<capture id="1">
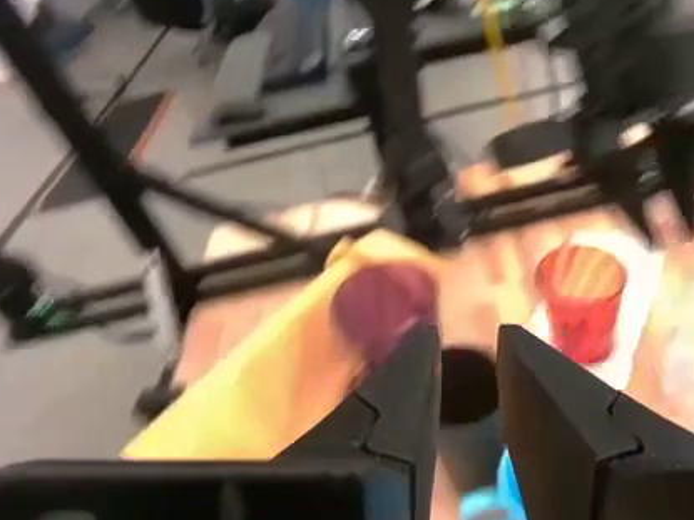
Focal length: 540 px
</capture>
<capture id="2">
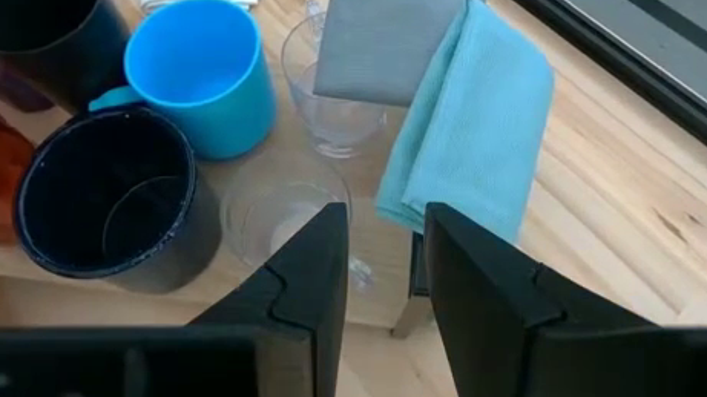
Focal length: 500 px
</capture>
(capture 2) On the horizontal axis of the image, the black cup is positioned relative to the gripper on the left.
